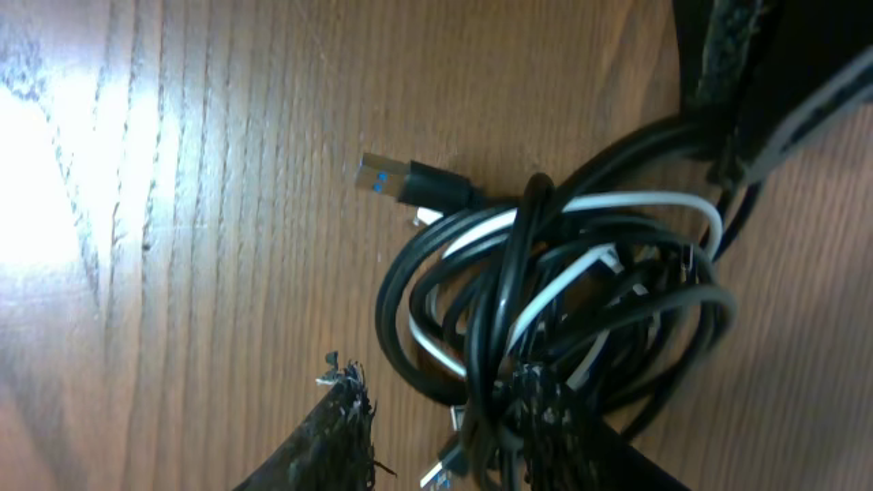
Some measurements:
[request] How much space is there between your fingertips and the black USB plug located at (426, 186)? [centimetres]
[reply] ~8.0 cm
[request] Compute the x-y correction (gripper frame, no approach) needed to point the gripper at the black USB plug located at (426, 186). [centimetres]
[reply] left: 0.3 cm, up: 2.5 cm
